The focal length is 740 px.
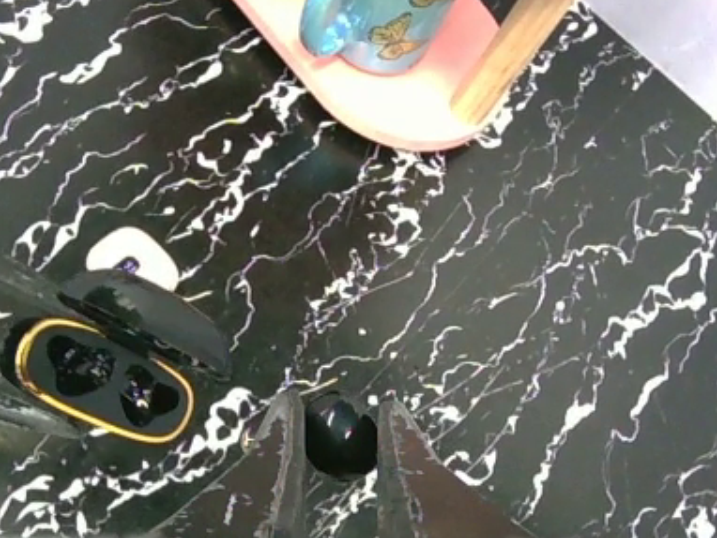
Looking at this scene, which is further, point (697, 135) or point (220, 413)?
point (697, 135)

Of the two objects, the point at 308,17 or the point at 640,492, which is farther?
the point at 640,492

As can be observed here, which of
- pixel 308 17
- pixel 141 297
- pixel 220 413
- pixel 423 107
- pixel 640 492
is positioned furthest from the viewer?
pixel 423 107

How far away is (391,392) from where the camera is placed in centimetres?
49.4

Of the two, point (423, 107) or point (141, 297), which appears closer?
point (141, 297)

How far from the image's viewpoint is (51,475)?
41.4 cm

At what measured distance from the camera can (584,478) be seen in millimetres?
508

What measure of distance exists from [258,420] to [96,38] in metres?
0.303

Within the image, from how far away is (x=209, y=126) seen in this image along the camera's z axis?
0.538 metres

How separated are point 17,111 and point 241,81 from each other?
0.159 m

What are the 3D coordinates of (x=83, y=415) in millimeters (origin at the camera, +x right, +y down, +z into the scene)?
(-74, 39, 193)

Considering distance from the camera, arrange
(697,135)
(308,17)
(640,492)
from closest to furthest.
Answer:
(308,17) → (640,492) → (697,135)

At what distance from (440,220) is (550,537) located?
0.241 m

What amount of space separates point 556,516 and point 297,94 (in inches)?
14.24

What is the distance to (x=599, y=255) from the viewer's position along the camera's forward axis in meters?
0.593

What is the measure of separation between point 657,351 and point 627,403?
0.056 metres

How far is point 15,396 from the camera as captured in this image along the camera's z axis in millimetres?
194

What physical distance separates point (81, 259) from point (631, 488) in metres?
0.410

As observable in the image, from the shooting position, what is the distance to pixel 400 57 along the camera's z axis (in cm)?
54.4

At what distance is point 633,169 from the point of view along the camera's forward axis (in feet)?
2.109

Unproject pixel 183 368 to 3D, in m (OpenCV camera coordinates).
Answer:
(-0.051, 0.029, 0.213)

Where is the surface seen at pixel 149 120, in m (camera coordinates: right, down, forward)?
(-0.148, -0.104, 0.527)

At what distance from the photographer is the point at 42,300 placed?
0.656ft
